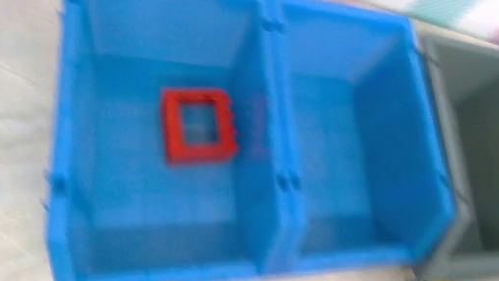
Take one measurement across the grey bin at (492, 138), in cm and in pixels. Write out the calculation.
Actual span ~ 25.2 cm
Endpoints: (490, 279), (494, 48)
Span in the image = sqrt((494 - 490)**2 + (279 - 48)**2) = 231 px
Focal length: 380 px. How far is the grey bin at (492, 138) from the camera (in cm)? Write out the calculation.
Distance from the camera = focal length * actual span / span in the image = 380 * 25.2 / 231 = 41.5 cm
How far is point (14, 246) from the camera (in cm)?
29.8
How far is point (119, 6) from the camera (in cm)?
30.7
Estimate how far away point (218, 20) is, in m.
0.34
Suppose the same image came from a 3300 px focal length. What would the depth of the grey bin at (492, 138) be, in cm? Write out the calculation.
Distance from the camera = focal length * actual span / span in the image = 3300 * 25.2 / 231 = 360.0 cm
